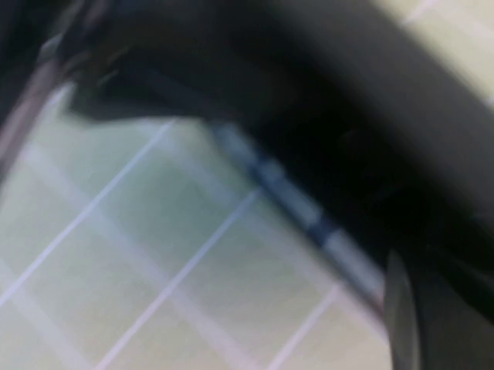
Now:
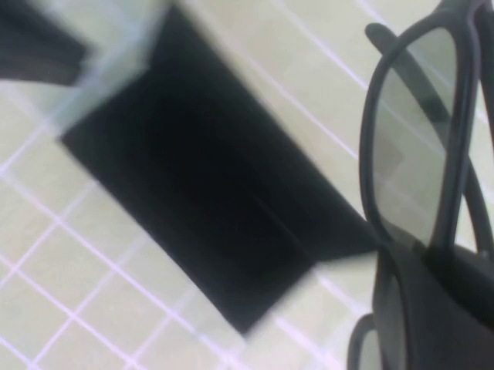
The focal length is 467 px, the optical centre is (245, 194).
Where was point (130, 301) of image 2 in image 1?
out of view
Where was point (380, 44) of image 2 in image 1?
out of view
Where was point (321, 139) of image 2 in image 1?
out of view
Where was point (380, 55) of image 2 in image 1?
out of view
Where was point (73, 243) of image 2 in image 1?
[198, 323]
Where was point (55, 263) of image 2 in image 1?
[167, 357]
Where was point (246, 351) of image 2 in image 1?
out of view
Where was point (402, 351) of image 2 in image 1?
on the gripper
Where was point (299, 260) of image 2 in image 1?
out of view
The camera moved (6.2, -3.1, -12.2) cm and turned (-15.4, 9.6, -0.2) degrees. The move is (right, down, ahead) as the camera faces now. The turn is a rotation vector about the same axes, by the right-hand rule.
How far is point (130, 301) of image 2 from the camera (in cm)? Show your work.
Same point in image 1: out of view, so can't triangulate
Depth by eye ≈ 30.3 cm
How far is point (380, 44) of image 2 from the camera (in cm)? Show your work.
Same point in image 1: out of view, so can't triangulate
Depth by eye ≈ 31.5 cm
